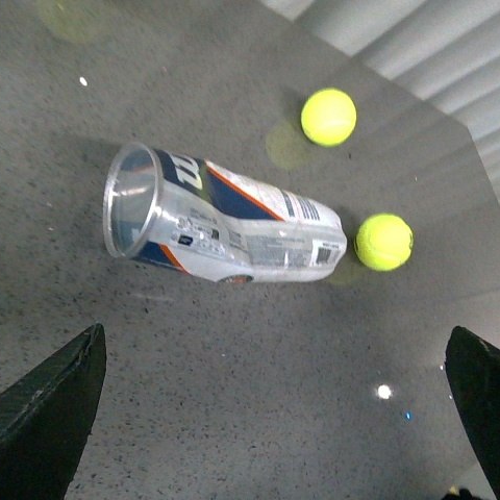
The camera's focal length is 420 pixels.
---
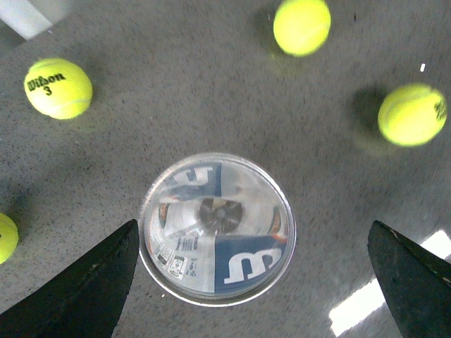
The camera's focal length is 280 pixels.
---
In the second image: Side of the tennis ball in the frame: left.
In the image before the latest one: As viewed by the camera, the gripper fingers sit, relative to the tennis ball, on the left.
